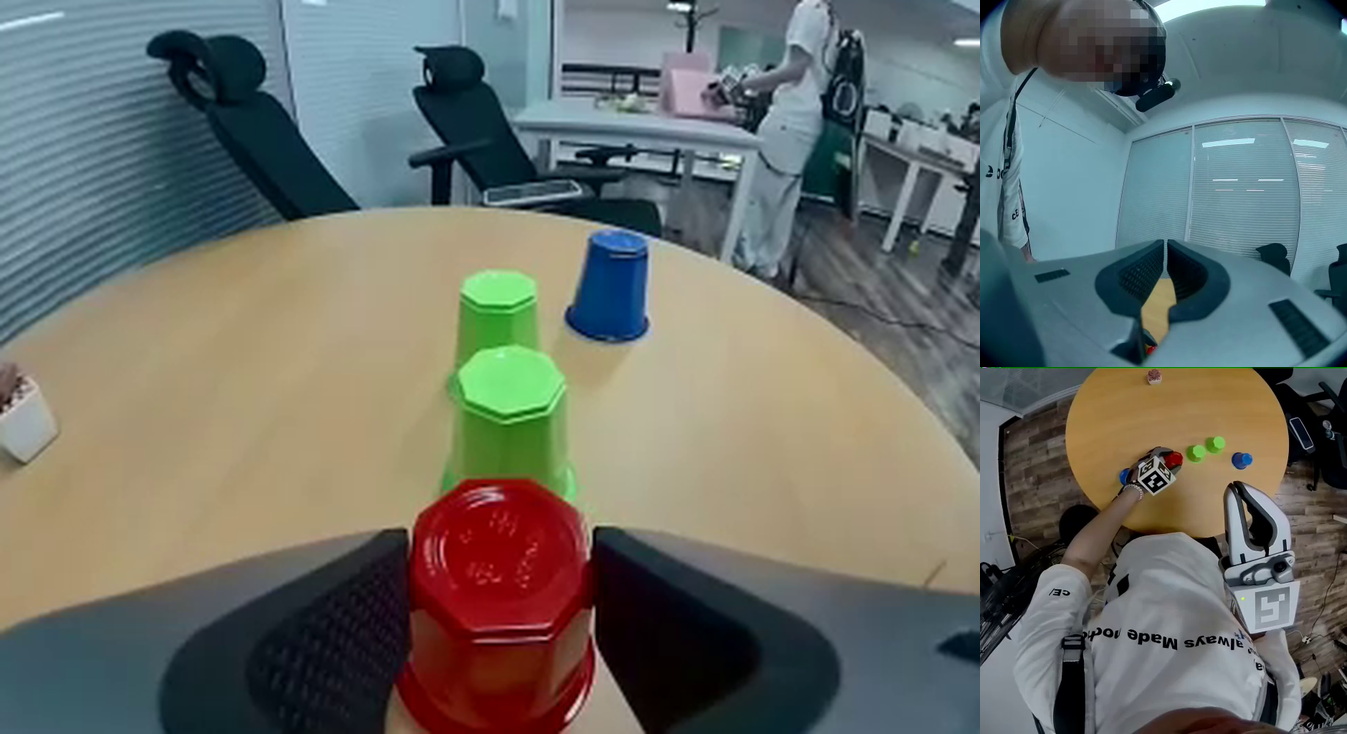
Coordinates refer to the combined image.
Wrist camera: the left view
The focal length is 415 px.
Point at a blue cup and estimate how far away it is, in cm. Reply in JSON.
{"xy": [613, 288], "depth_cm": 32.9}
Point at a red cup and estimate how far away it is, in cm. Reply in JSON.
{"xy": [499, 611], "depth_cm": 7.9}
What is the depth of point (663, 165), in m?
3.944
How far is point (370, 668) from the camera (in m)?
0.071
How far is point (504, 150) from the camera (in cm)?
146.1
